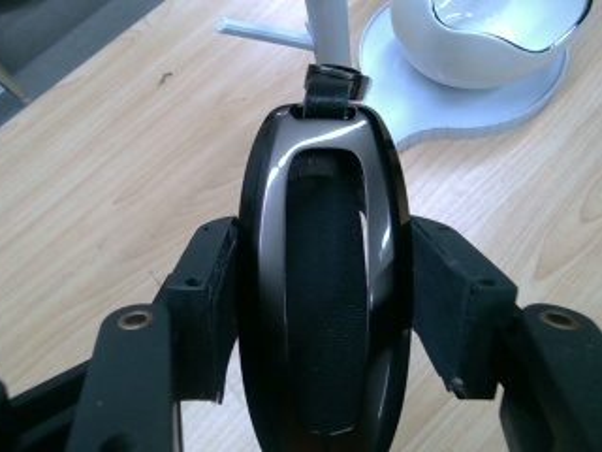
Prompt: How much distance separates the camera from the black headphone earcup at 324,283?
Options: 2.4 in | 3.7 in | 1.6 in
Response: 3.7 in

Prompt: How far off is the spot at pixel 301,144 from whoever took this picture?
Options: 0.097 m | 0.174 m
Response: 0.097 m

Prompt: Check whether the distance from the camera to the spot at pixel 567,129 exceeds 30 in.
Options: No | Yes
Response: No

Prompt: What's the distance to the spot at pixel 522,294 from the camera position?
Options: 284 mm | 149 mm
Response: 284 mm

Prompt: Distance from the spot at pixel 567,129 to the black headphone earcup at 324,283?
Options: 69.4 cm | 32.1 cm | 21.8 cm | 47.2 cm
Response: 32.1 cm

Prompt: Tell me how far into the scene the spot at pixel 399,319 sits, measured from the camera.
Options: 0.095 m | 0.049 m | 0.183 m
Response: 0.095 m

